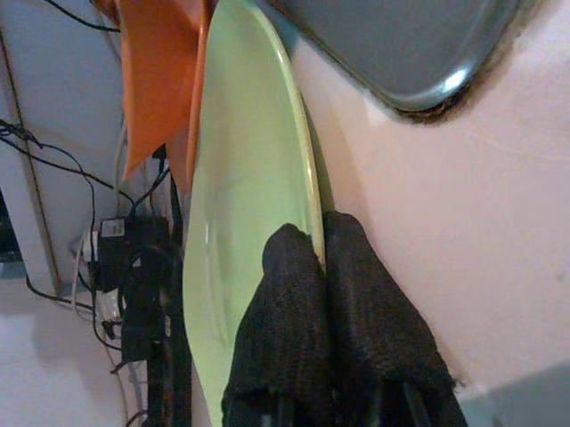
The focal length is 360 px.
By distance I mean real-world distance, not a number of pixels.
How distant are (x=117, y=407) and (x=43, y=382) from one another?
0.452ft

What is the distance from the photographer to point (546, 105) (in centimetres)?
6.0

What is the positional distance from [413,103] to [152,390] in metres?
0.488

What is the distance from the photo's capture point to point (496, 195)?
68mm

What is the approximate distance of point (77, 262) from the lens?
2.102 feet

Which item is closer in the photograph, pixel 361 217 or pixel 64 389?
pixel 361 217

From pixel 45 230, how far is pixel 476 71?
0.718 metres

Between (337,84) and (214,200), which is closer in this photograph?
(337,84)

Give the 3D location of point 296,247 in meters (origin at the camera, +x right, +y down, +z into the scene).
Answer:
(0.002, 0.007, 0.085)

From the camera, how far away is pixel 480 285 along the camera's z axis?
71 millimetres

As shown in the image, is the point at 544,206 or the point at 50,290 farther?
the point at 50,290

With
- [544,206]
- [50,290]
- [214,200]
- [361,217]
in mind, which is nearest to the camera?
[544,206]

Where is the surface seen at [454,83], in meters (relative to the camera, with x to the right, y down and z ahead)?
(0.033, -0.026, 0.069)

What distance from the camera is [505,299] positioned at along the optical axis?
0.068 m

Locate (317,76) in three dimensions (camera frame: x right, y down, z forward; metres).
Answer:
(0.010, -0.046, 0.117)

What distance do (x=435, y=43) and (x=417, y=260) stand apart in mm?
47

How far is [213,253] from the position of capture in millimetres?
242

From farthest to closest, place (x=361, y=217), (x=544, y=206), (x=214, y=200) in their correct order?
(x=214, y=200), (x=361, y=217), (x=544, y=206)

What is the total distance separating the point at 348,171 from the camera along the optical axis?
105mm

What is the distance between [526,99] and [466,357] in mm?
51

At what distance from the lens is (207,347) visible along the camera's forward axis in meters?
0.239

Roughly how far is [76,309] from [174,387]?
0.296 meters

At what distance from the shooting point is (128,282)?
49.2 cm
